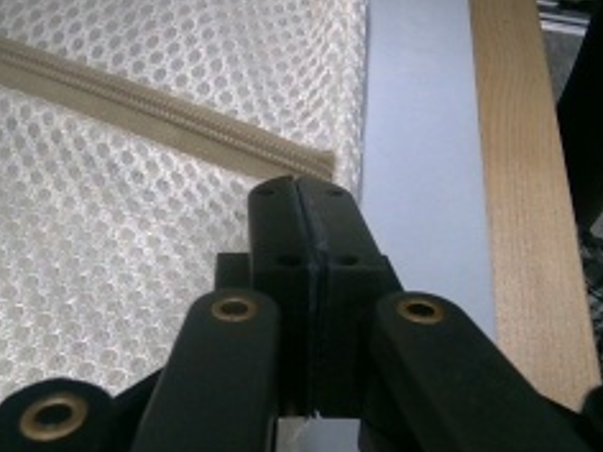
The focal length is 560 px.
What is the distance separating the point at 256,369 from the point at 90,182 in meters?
0.077

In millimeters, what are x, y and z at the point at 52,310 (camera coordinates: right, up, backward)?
(-51, -17, -109)

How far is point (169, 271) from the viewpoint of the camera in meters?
0.110

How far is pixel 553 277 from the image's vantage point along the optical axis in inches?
5.61

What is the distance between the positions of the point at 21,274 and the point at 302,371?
0.066 m

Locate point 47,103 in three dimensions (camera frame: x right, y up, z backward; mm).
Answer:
(-60, 29, -128)

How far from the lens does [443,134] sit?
148mm

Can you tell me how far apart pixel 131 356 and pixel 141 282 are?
0.015 metres

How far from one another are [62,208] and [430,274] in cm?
8.4

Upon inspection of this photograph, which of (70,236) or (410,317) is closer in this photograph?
(410,317)

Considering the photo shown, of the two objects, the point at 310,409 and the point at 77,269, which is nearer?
the point at 310,409

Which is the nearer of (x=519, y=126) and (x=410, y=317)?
(x=410, y=317)

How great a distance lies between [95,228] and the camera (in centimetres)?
11.8

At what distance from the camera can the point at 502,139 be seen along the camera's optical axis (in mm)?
161

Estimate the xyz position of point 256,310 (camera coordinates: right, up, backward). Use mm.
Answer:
(-6, -11, -74)

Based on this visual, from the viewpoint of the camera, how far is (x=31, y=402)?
58 mm

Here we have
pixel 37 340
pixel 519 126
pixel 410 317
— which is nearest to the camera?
pixel 410 317

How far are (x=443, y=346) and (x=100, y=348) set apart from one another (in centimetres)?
6.9

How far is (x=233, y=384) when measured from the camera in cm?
6.0

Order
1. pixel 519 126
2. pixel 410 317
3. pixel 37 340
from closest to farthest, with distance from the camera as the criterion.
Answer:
pixel 410 317, pixel 37 340, pixel 519 126

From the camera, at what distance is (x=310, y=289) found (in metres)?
0.080

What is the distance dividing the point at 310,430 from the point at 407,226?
55 millimetres

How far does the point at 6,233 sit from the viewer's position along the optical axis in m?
0.114
